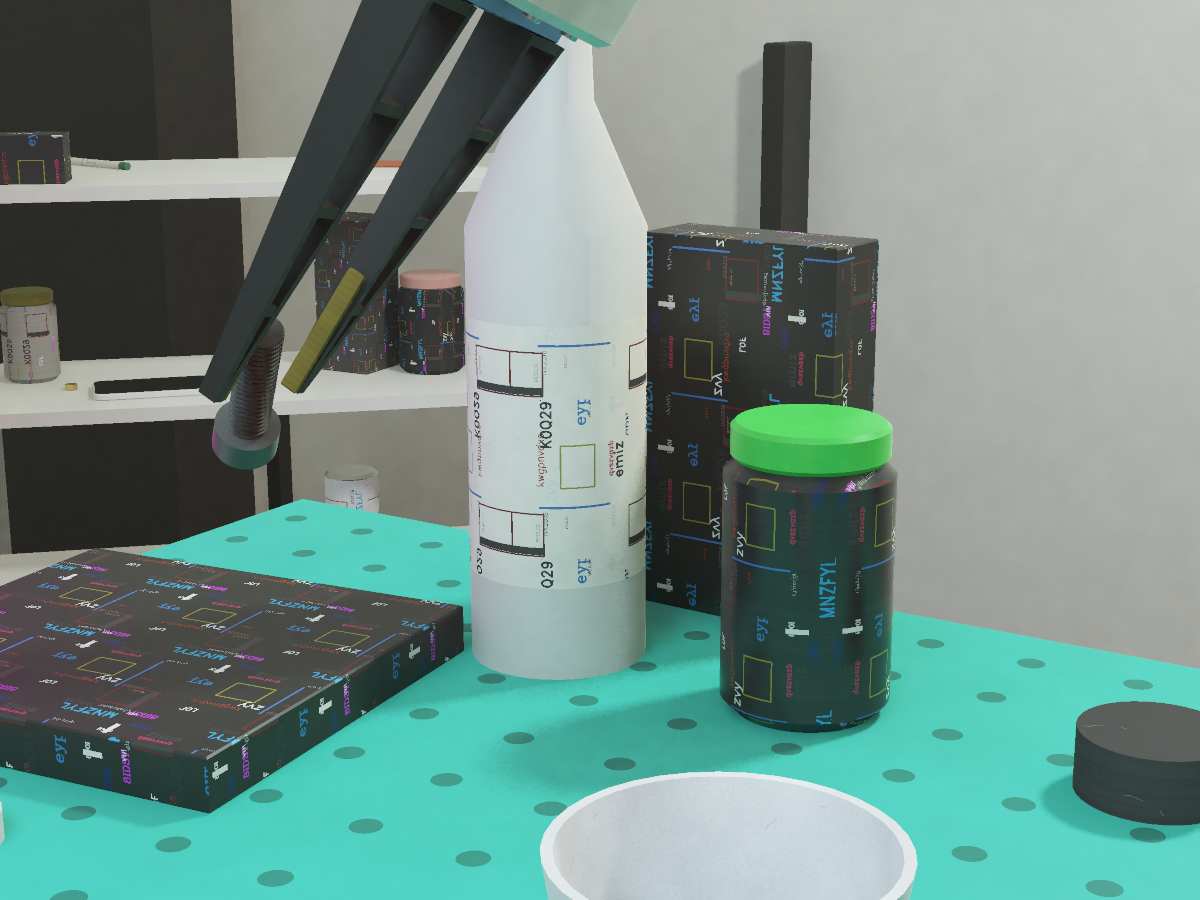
> What's the depth to the jar at pixel (808, 566)?
The jar at pixel (808, 566) sits about 713 millimetres away.
> farther from camera: the box at pixel (196, 671) than pixel (276, 241)? Yes or no?
yes
> What distance is there between pixel (668, 383) and the jar at pixel (808, 566)?
Around 170 millimetres.
> How much farther into the scene does pixel (114, 761) lie than pixel (803, 855)?
It's 189 millimetres farther away.
> Using depth, how far is the bolt at pixel (251, 409) from the box at pixel (196, 671)?
Straight line: 250 millimetres.
